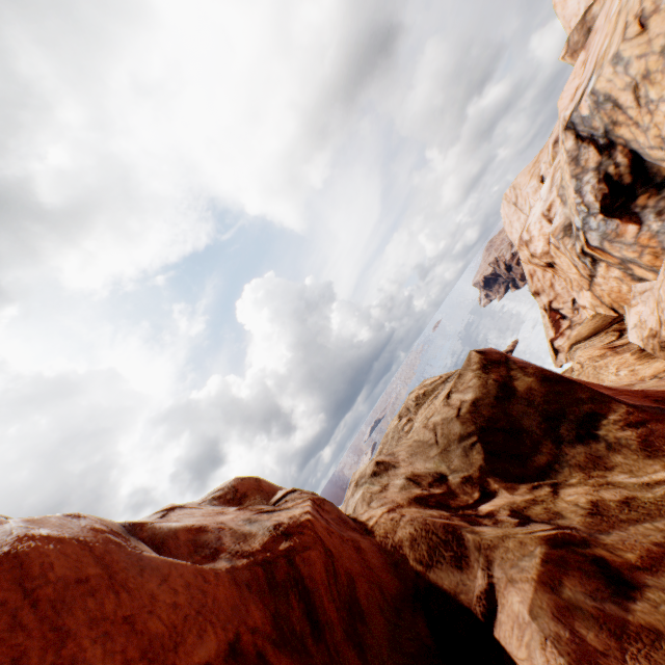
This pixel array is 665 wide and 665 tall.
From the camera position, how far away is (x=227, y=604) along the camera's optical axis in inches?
146

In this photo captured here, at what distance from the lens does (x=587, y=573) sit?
4023mm

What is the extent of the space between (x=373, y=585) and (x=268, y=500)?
440 cm

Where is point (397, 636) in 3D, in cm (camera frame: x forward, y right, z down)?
(450, 88, 412)

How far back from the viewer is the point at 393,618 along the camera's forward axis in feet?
15.5

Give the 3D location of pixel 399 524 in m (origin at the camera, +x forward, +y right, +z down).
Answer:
(6.29, 1.27, 3.63)

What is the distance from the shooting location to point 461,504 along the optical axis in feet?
24.3

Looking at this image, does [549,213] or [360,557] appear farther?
[549,213]

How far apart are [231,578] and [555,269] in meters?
38.3

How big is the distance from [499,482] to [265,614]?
5812mm

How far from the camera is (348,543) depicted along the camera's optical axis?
5719 mm

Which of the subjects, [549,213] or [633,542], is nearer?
[633,542]

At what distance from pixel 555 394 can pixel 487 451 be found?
2.14 metres

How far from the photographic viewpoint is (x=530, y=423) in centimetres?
805

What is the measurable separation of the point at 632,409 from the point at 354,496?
7.54 metres

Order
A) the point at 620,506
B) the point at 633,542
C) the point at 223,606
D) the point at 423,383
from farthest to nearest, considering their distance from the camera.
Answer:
the point at 423,383 → the point at 620,506 → the point at 633,542 → the point at 223,606

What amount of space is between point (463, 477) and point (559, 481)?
1979mm

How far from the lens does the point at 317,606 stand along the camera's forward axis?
407cm

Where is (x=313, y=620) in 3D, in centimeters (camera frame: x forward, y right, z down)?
(396, -23, 343)

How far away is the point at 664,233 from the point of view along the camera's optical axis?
674 inches

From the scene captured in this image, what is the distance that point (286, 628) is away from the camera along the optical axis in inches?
152

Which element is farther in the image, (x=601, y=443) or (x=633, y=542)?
(x=601, y=443)

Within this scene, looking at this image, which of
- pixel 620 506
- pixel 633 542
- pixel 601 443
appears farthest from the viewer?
pixel 601 443
